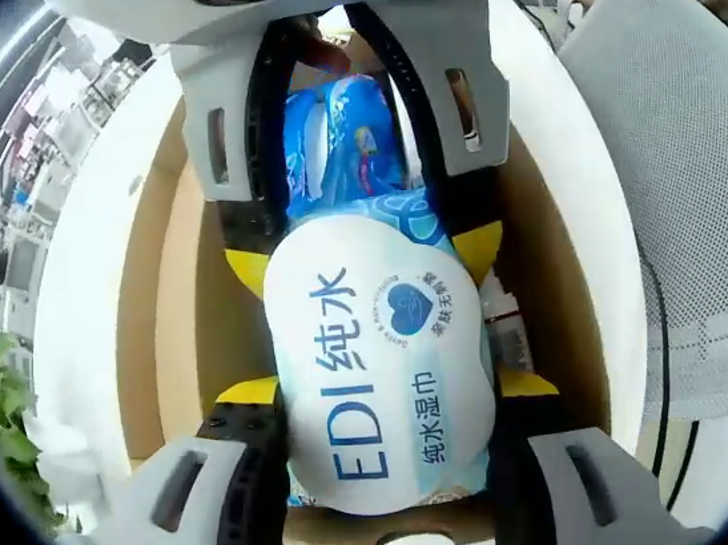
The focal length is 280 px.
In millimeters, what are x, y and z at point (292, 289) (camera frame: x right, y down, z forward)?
(-26, 6, 98)

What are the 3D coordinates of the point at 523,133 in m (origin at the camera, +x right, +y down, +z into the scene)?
(0.141, -0.122, 0.199)

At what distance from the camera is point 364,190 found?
0.154 meters

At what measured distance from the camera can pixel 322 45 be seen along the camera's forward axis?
91mm

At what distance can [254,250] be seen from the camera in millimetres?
102

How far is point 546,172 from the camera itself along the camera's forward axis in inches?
7.25

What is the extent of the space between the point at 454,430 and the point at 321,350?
0.169 ft

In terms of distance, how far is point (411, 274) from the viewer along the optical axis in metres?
0.093

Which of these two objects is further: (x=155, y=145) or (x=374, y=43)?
(x=155, y=145)

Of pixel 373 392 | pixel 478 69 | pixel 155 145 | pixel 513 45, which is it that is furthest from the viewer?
pixel 155 145

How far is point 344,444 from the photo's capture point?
81 millimetres

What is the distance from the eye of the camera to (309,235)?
0.100 meters

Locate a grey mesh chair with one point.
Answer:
(700, 185)

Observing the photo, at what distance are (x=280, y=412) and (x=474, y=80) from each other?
12.0 centimetres

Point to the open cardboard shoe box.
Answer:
(167, 318)

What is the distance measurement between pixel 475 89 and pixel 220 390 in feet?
0.525

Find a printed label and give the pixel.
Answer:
[509, 331]

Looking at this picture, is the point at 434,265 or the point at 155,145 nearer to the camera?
the point at 434,265

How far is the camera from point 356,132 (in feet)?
0.527

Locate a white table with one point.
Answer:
(89, 251)

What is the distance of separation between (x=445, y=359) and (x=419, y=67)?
3.43 inches
